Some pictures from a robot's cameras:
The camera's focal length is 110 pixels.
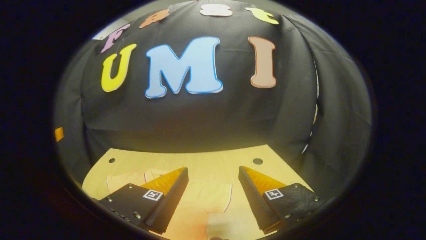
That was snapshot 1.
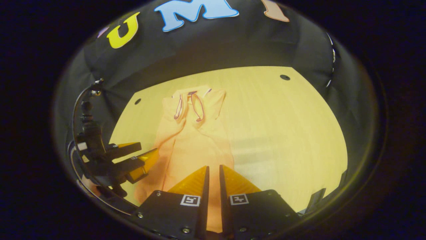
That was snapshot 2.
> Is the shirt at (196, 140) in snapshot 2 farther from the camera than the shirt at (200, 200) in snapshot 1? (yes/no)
No
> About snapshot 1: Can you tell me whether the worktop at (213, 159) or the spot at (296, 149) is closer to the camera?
The worktop at (213, 159)
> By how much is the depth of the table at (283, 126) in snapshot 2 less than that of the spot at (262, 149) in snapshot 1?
14.1 inches
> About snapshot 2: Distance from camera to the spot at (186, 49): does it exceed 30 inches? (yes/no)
No
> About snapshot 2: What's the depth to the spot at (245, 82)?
15.7 inches
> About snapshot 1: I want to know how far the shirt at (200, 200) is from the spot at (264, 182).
12.7 inches
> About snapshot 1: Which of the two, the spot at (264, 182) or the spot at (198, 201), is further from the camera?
The spot at (198, 201)
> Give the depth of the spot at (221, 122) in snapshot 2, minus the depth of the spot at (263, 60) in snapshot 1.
-2.3 inches
